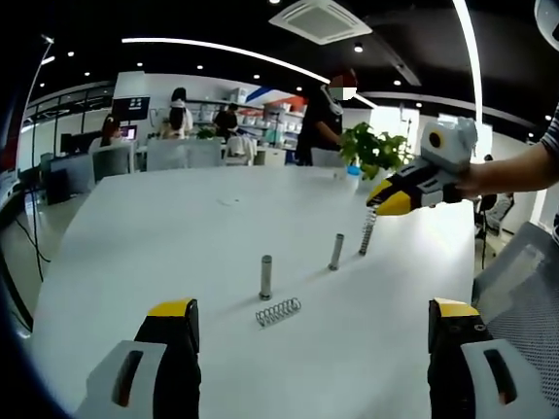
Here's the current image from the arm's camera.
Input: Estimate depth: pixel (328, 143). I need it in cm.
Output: That's 155.5 cm.
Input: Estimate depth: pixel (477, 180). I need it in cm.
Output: That's 20.3 cm.
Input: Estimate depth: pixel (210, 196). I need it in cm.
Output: That's 60.0 cm.
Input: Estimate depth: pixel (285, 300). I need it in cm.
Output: That's 23.3 cm.
